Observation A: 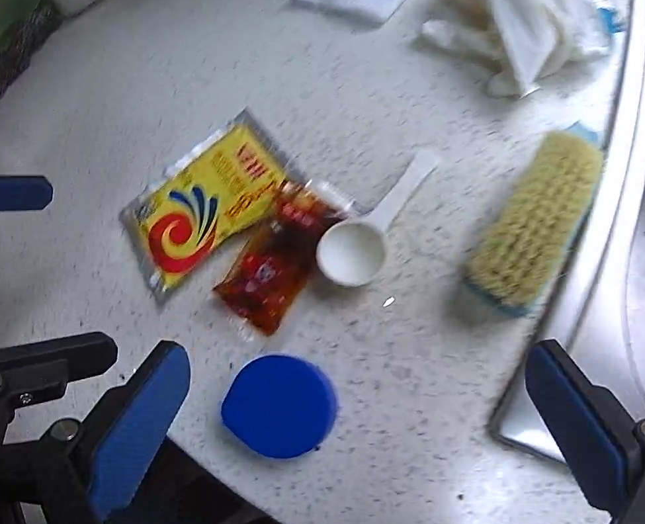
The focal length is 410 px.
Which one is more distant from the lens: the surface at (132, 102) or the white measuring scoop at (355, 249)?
surface at (132, 102)
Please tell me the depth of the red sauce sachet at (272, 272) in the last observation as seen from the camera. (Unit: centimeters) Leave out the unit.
18.7
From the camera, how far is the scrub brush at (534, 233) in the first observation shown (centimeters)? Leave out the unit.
14.7
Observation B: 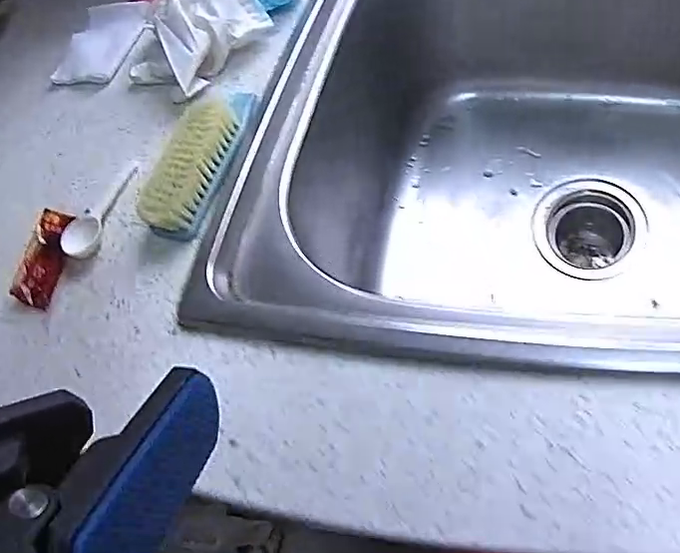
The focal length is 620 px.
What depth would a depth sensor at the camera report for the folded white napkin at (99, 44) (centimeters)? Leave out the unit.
47.2
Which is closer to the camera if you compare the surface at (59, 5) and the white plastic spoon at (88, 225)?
white plastic spoon at (88, 225)
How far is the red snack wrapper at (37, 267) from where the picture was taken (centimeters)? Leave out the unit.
37.1
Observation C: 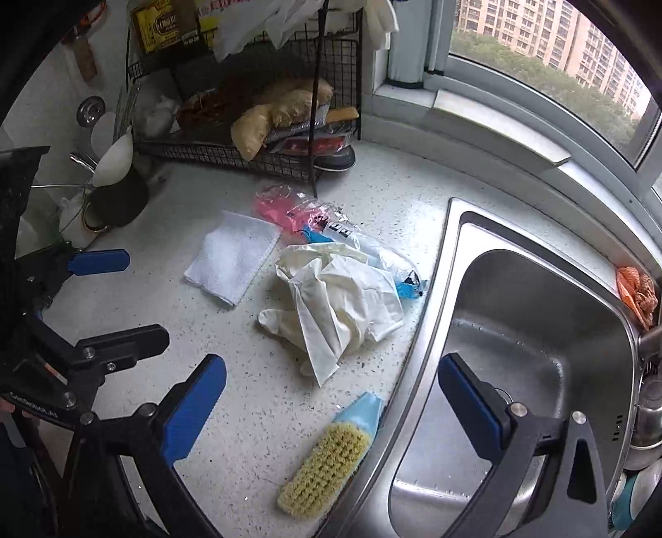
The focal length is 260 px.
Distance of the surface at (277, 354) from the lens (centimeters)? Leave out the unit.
20.0
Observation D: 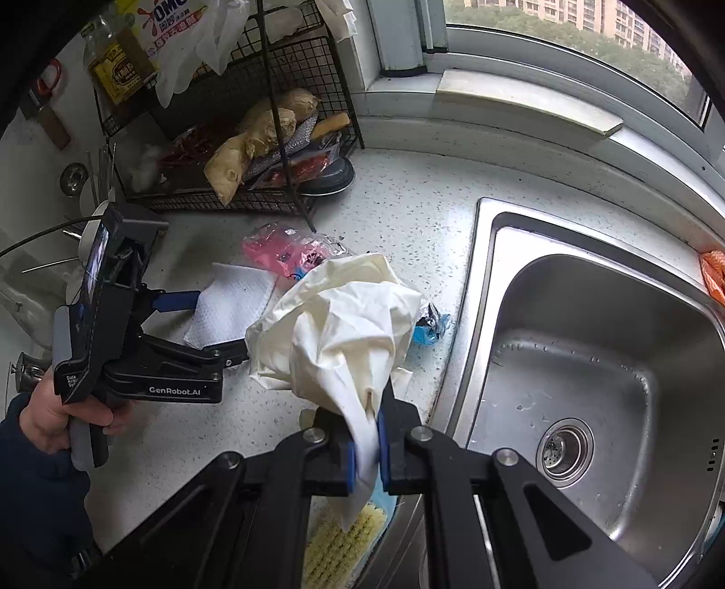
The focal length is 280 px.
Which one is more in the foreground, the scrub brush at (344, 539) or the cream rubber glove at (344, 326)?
cream rubber glove
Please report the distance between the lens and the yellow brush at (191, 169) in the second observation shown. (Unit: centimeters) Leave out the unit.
34.3
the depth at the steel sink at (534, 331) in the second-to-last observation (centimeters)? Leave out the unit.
32.8
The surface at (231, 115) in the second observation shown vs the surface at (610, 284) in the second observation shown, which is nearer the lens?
surface at (231, 115) in the second observation shown
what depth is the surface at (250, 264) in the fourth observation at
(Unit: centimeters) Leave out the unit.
25.4
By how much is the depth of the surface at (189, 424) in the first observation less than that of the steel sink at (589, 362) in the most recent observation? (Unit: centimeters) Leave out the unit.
12.9
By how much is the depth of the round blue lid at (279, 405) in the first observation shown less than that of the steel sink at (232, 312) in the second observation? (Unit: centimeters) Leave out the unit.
16.1
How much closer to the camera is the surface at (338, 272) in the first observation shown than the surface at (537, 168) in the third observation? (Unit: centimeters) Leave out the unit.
5.3
